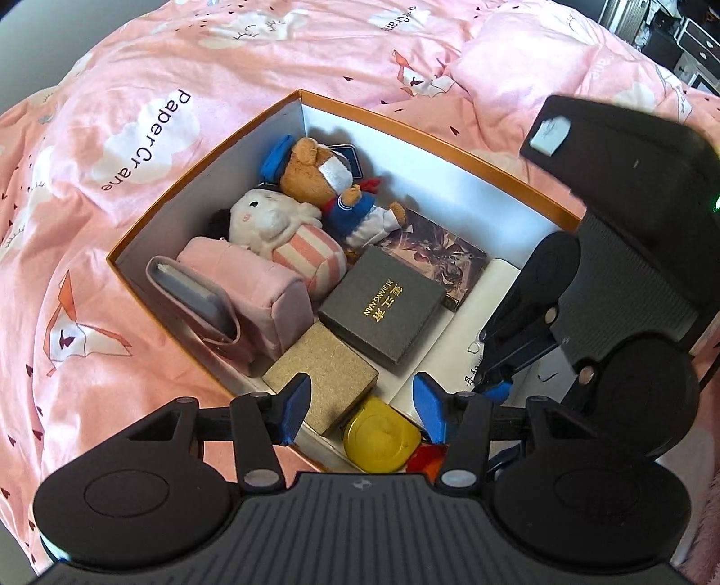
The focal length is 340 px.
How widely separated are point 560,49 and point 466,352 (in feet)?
1.457

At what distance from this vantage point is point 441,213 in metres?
0.287

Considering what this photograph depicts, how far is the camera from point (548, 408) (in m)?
0.086

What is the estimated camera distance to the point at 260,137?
25.6 centimetres

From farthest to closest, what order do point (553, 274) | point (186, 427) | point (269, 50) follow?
point (269, 50) → point (553, 274) → point (186, 427)

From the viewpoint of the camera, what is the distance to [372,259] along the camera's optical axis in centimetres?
27.5

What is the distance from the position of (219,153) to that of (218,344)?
0.487 ft

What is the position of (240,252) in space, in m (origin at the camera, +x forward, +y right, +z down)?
(0.221, -0.082, -0.034)

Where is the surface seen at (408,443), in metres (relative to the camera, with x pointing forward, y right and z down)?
(0.227, 0.035, 0.103)

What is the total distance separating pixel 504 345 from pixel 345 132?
0.220 meters

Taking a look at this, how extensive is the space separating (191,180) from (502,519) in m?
0.268

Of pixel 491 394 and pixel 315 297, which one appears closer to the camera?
pixel 491 394

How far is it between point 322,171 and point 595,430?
0.815 ft

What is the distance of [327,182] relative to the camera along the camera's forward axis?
10.11 inches

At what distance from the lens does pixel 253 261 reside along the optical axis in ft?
0.705

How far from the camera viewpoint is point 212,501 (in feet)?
0.165

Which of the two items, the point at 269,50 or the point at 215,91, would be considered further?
the point at 269,50

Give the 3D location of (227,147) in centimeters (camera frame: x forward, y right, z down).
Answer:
(23.5, -10.6, -12.3)

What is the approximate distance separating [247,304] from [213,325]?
25mm

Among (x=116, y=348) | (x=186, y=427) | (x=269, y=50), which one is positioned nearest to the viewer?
(x=186, y=427)

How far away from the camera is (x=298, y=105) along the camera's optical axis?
267mm

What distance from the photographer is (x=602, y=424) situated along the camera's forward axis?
0.094 m

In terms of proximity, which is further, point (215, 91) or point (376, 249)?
point (215, 91)
